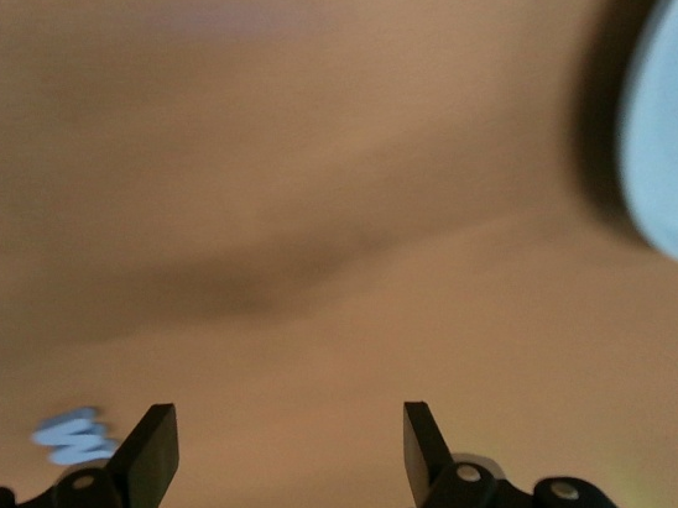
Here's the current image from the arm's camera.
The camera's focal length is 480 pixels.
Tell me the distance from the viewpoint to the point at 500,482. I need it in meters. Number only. 0.115
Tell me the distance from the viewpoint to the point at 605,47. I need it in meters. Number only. 0.184
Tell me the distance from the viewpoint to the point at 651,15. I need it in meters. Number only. 0.179
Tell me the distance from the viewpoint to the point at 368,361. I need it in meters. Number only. 0.265
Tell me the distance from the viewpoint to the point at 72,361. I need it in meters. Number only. 0.230
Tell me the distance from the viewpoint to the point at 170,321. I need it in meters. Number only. 0.226
